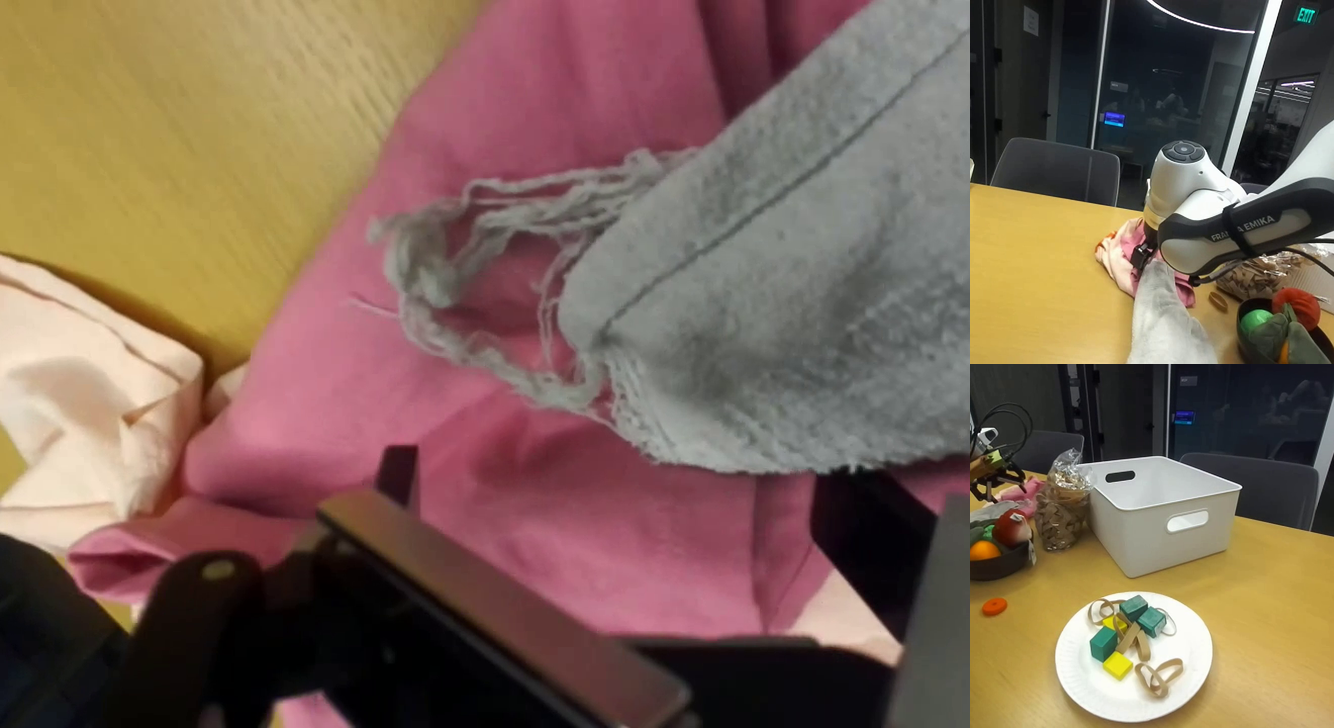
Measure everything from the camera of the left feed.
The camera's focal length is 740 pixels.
how far is the peach shirt located at <84, 414> from the pink shirt located at <476, 404> in real life
Answer in mm.
166

how far is pixel <745, 100> from pixel <884, 606> in real life
Answer in mm.
100

how far is pixel <574, 478> from pixel <437, 347> in real life
Answer in mm.
46

